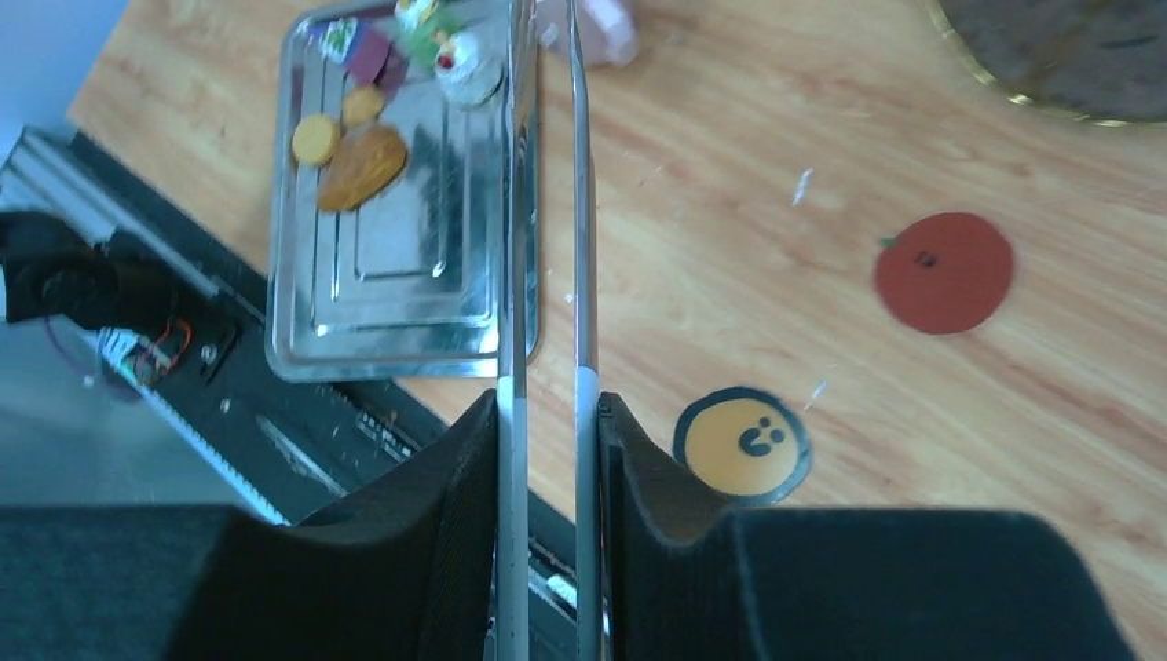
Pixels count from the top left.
Prompt: Looking at the red coaster, how wide is it?
Response: 8.5 centimetres.

Prompt: camera to the red coaster distance pls
Response: 38.5 centimetres.

